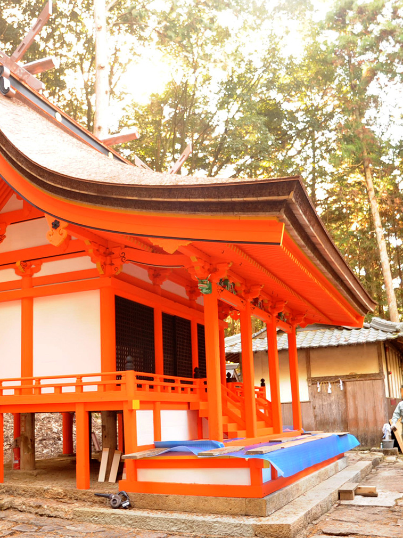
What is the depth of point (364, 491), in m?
8.586
